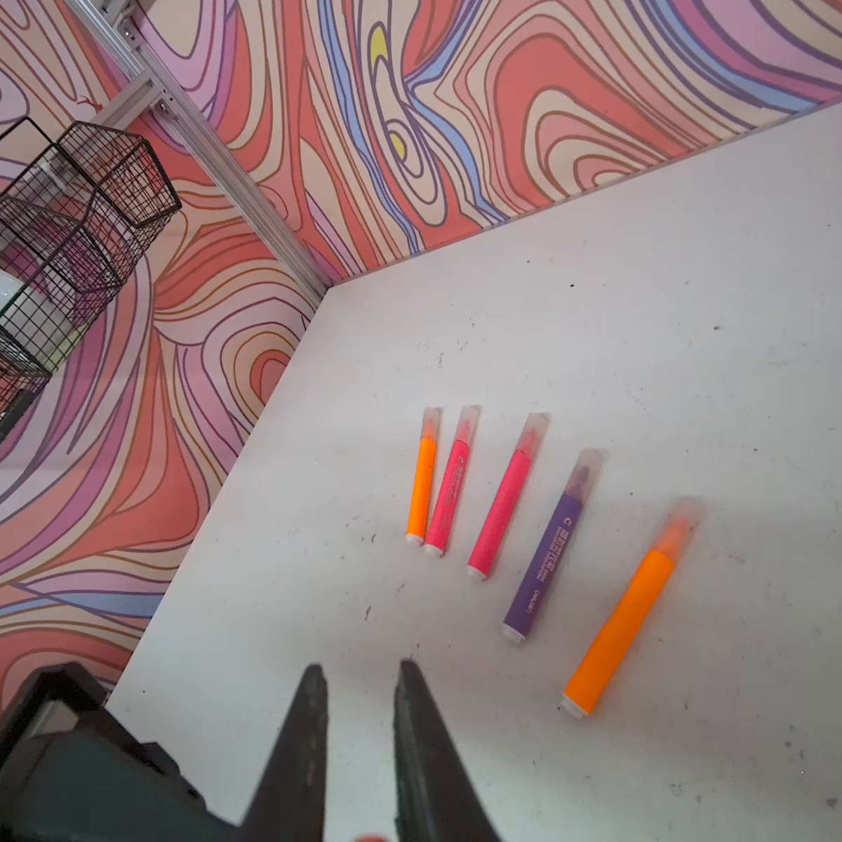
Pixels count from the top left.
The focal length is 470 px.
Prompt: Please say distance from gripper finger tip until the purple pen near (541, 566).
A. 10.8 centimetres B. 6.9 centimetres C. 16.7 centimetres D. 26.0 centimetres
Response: D

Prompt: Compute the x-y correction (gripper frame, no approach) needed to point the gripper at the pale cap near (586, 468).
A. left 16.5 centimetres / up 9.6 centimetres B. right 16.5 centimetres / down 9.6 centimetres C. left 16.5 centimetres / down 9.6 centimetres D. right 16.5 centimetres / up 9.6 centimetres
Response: B

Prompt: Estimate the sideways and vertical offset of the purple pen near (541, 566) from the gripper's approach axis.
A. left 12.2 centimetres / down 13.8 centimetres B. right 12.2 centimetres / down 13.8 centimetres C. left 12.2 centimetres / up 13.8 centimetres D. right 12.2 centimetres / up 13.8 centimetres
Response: B

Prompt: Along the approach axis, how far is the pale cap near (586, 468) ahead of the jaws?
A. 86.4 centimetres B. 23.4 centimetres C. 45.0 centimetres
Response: B

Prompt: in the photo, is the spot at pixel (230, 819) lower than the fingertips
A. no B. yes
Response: B

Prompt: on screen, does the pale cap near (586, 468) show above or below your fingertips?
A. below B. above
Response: B

